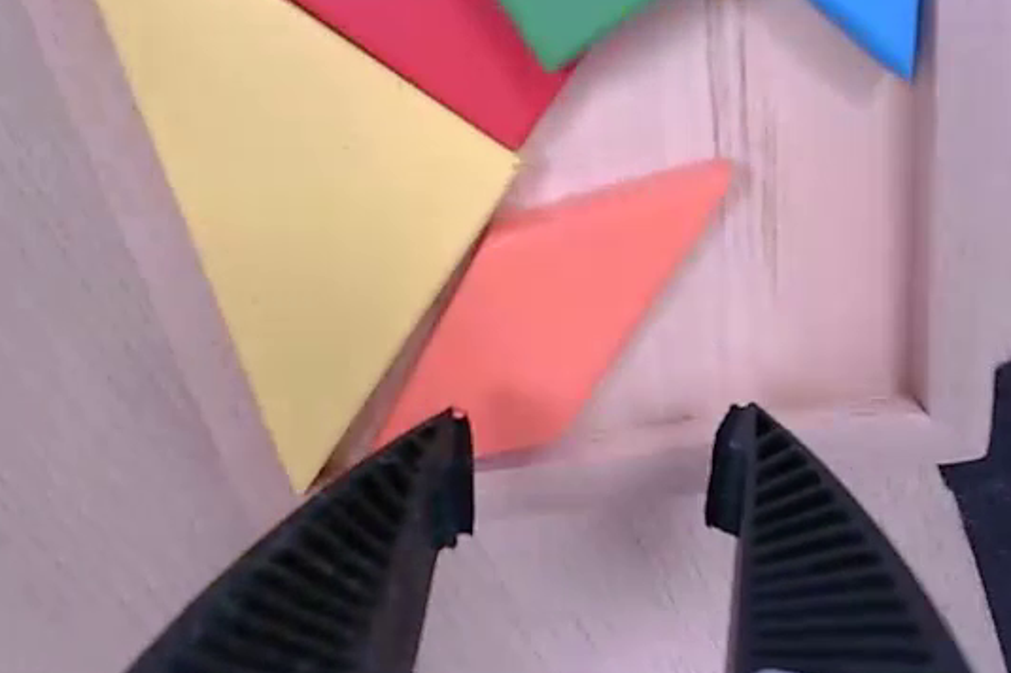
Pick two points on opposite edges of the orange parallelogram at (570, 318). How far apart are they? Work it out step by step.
Real size ≈ 2.7 cm
Edge pixels: (479, 253), (621, 354)
Size in pixels = √((621 − 479)² + (354 − 253)²) = 174 px
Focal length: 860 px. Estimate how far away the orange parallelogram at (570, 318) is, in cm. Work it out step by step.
Depth = focal length × real size / size in pixels = 860 × 2.7 / 174 = 13.3 cm
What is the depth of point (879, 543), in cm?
9.8
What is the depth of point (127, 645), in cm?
16.7
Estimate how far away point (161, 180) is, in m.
0.122
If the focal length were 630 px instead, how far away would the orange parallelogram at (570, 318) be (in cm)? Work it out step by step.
Depth = focal length × real size / size in pixels = 630 × 2.7 / 174 = 9.8 cm
